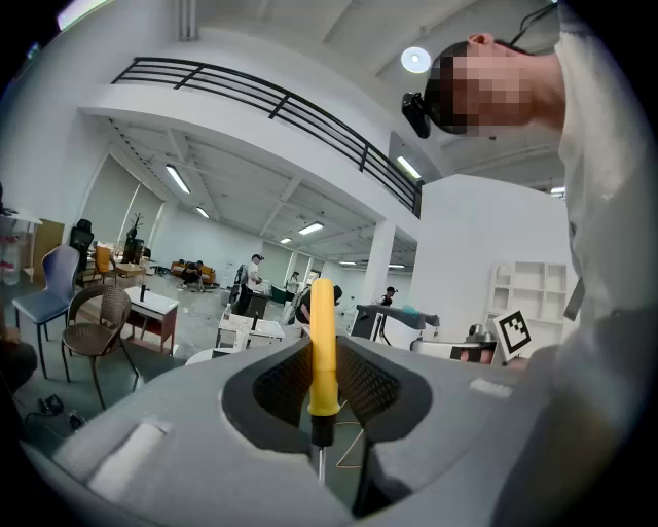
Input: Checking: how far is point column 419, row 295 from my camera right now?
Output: About 2.48 meters
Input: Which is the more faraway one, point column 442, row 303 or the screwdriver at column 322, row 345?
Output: Point column 442, row 303
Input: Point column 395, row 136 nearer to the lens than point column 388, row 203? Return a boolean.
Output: False
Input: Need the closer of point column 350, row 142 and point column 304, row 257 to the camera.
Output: Point column 350, row 142
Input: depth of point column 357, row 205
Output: About 2.22 meters
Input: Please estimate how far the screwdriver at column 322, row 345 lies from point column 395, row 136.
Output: About 4.63 meters
